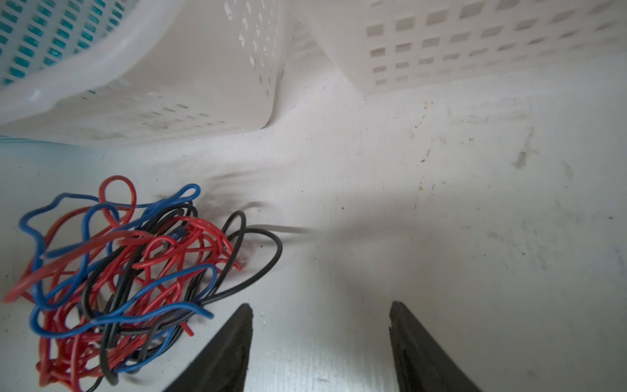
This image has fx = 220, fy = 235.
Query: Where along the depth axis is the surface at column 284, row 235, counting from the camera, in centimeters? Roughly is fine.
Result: 15 cm.
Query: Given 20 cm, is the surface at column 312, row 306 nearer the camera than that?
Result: Yes.
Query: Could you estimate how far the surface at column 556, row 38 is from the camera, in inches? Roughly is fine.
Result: 4 in.
